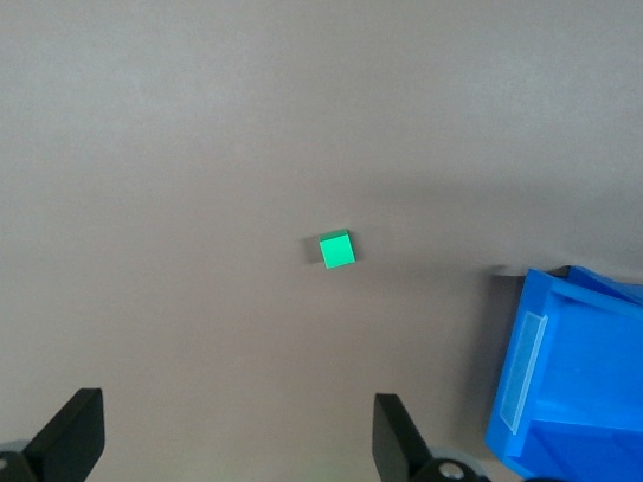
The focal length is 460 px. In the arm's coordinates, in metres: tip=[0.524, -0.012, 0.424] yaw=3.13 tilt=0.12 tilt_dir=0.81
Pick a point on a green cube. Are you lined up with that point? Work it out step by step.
Green cube: at (336, 243)
Going straight down, the gripper lands at: (286, 240)
Offset right in the image ≈ 0.061 m
Offset up in the image ≈ 0.000 m
Image right, in the arm's axes = (cos(yaw), sin(yaw)) = (cos(3.13), sin(3.13)) = (-1.000, 0.012)
Image up, in the arm's axes = (-sin(yaw), cos(yaw)) = (-0.012, -1.000)
Move = offset right * image right + offset up * image up = 0.061 * (-1.000, 0.012) + 0.000 * (-0.012, -1.000) = (-0.061, 0.001) m
New position = tip + move = (0.524, -0.012) + (-0.061, 0.001) = (0.463, -0.011) m
Distance to move = sqrt((-0.061)^2 + 0.001^2) = 0.061 m
Lined up (within 0.02 m)? 0.061 >= 0.02, so no
